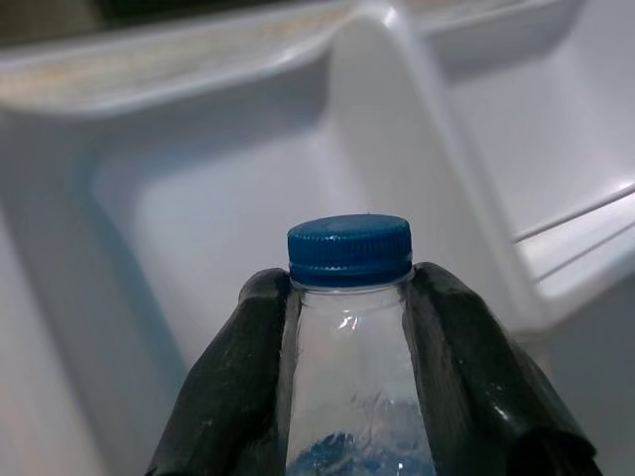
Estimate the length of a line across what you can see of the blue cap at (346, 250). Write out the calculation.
Actual size ≈ 2.8 cm
Edges: (287, 254), (411, 247)
Size in the image = √((411 − 287)² + (254 − 247)²) = 124 px
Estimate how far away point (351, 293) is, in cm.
8.6
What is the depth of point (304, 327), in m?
0.086
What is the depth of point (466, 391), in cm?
6.0
